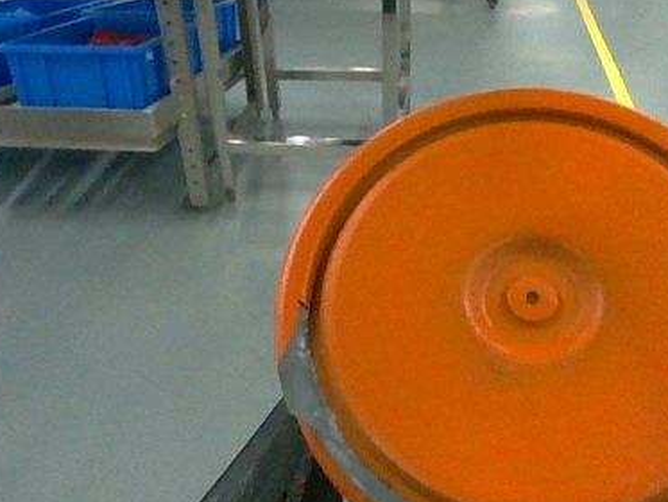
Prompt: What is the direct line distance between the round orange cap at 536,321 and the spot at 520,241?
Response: 8 mm

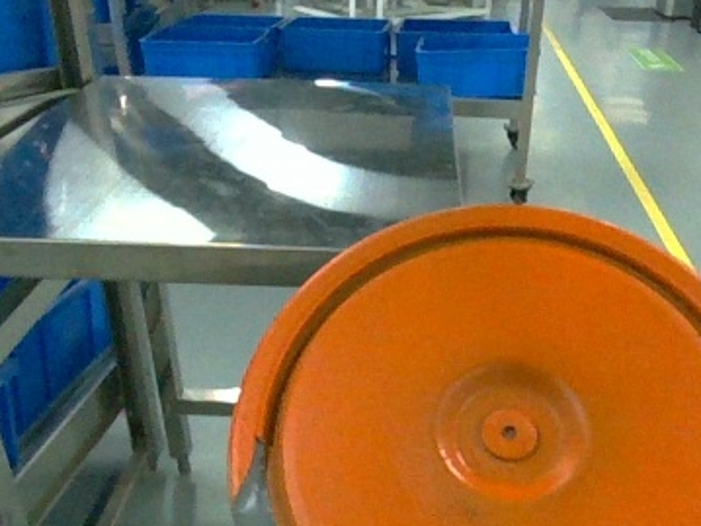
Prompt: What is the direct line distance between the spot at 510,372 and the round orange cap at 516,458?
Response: 7 mm

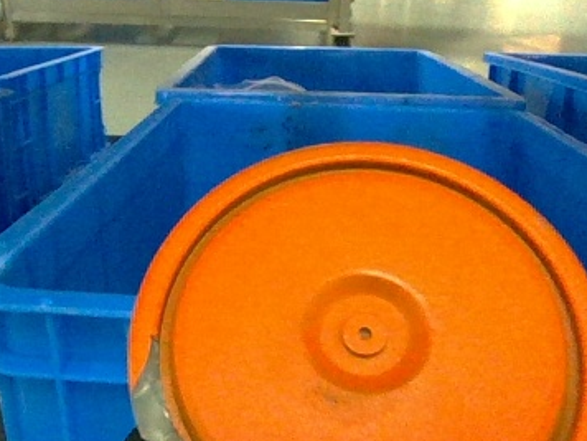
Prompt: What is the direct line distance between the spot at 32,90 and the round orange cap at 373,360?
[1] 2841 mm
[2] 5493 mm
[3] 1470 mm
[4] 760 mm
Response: 4

